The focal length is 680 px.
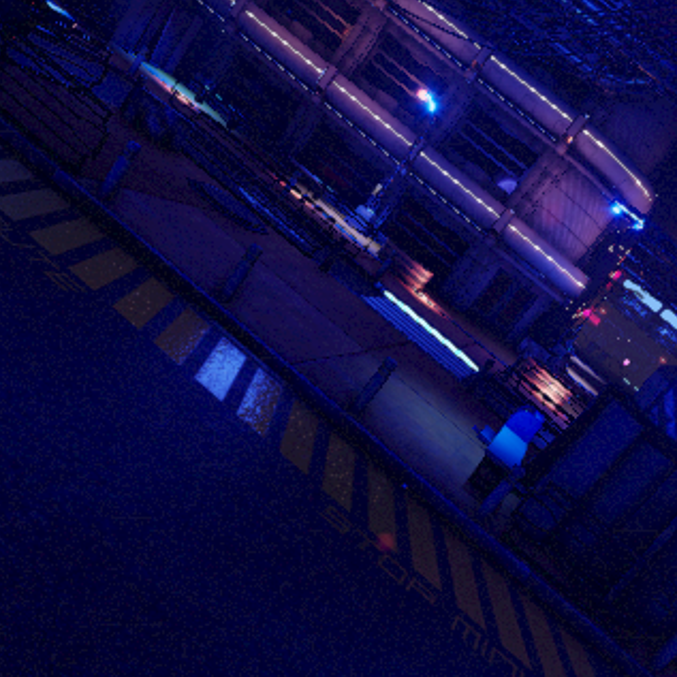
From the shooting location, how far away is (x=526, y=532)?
10109mm

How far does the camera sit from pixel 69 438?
6.68m

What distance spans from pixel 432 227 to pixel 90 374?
2447cm

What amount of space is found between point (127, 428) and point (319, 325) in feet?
23.4

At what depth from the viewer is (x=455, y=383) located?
693 inches

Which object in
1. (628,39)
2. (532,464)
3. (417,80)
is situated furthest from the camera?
(417,80)

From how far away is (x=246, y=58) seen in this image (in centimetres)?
3326

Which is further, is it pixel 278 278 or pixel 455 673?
pixel 278 278

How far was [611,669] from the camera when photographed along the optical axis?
9.10 m

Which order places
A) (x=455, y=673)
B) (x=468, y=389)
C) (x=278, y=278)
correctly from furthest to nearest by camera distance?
(x=468, y=389) > (x=278, y=278) > (x=455, y=673)

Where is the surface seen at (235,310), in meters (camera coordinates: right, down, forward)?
(-1.59, -0.40, 11.85)

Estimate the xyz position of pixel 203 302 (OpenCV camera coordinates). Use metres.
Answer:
(-2.04, -0.52, 11.56)

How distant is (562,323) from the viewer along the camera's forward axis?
36.1 meters

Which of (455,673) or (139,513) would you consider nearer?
(139,513)

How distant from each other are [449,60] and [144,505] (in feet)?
88.8

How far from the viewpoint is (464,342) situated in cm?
2389

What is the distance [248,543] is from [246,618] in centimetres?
102

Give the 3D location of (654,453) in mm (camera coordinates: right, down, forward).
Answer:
(5235, 1906, 10475)

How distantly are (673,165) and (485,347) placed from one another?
54.4 ft

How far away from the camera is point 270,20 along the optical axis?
31856mm

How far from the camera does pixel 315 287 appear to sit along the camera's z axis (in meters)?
16.8

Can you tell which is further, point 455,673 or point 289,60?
point 289,60

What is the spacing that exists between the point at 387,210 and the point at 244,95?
869 centimetres
